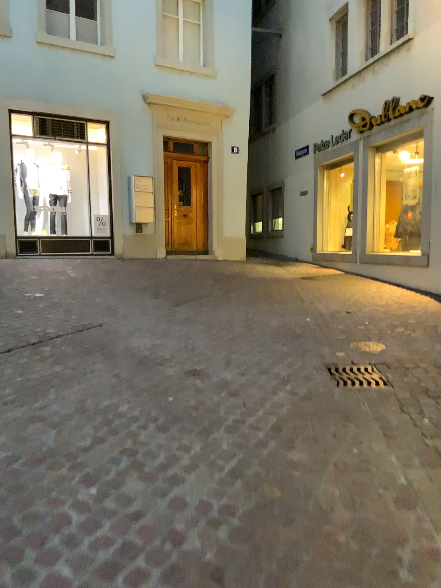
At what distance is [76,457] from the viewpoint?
2273 mm

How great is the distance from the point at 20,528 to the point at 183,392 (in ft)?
4.72

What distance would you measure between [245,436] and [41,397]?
1.26 metres

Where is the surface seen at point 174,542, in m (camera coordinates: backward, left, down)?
(-1.75, 0.16, 0.92)

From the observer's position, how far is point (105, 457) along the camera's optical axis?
2293 mm

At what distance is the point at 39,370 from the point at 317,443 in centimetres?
197

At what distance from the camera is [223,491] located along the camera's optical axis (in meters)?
2.06

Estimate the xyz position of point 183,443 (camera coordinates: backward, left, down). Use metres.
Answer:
(-2.47, 0.18, 0.79)

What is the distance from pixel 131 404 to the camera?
9.53 ft

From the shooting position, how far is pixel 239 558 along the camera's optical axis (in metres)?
1.69

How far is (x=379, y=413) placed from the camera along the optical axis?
2912 millimetres

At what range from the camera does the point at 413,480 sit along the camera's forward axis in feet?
7.33

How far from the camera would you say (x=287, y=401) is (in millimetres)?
3047

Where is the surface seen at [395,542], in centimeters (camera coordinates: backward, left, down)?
(-181, -65, 95)

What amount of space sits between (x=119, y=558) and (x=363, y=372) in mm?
2477

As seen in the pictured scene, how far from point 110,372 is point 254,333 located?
1756 mm

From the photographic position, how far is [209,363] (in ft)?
12.2
